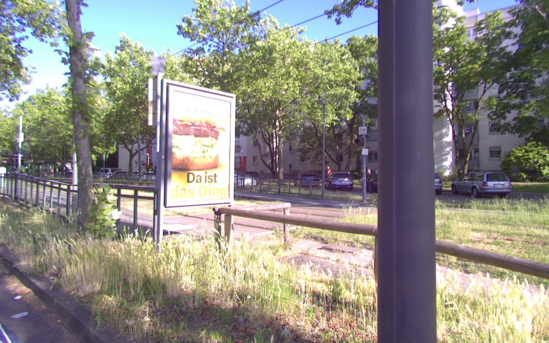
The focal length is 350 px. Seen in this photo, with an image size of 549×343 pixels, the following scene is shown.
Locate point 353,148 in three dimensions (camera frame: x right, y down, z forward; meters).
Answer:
(9.71, -2.70, 42.37)

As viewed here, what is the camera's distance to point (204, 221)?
31.7 ft

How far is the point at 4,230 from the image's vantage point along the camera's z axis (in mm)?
6777

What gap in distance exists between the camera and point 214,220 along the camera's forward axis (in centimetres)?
984

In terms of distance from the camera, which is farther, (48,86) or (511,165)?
(48,86)

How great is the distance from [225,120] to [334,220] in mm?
4515

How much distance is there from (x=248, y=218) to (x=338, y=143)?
36.9 metres

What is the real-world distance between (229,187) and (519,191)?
23.7 m

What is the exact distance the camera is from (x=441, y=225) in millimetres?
7907

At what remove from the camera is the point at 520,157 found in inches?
1263

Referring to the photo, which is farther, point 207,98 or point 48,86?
point 48,86

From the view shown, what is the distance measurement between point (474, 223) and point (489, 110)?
2838 cm

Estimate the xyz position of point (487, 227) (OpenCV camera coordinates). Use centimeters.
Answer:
(511, 131, 829)

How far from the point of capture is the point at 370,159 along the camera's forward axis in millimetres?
46535

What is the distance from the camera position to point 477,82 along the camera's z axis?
30890mm

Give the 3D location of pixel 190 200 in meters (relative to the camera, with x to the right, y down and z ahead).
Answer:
(-1.39, 0.47, 5.73)

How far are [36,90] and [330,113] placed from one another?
217 feet

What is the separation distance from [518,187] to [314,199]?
19.6m

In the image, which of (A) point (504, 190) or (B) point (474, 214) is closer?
(B) point (474, 214)

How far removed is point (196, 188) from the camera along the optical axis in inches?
226

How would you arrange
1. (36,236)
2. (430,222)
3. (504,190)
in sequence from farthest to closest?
(504,190)
(430,222)
(36,236)

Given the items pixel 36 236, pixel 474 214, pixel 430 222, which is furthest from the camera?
pixel 474 214

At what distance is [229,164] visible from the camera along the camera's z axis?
20.3 ft
